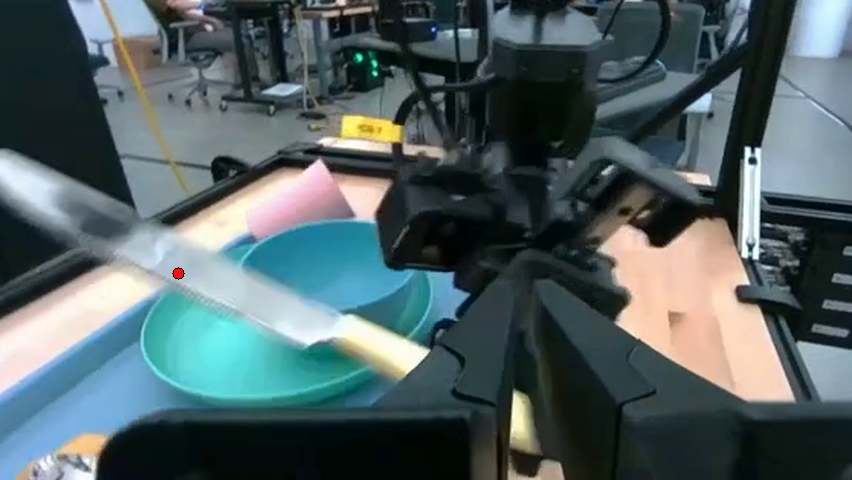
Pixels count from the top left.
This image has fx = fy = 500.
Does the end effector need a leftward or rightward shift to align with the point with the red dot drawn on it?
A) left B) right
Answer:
A)
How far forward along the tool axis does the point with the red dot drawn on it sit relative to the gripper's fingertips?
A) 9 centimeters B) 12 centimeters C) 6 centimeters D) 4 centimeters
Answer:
D)
